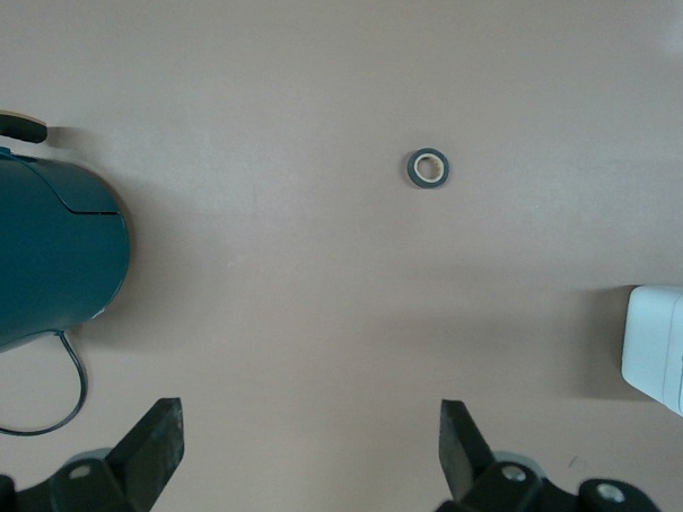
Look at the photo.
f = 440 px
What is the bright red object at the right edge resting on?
The object at the right edge is white or pale blue, not red, and it rests on a plain light surface.

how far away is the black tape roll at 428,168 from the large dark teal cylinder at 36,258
The actual distance between the large dark teal cylinder at 36,258 and the black tape roll at 428,168 is close to 18.3 in.

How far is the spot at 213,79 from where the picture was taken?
The estimated depth of the spot at 213,79 from the camera is 23.1 in.

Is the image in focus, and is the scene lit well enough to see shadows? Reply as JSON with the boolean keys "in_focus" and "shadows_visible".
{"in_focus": true, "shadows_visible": true}

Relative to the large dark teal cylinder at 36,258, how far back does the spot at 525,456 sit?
How much farther the spot at 525,456 is than the large dark teal cylinder at 36,258 from the camera: 8.2 in.

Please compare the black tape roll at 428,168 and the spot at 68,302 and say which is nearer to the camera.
Of the black tape roll at 428,168 and the spot at 68,302, the shallower in depth is the spot at 68,302.

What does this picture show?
Two dark gripper fingers reach over a plain light surface with a small roll of tape, a dark teal rounded object with a cord at the left edge, and a pale boxy object at the right edge.

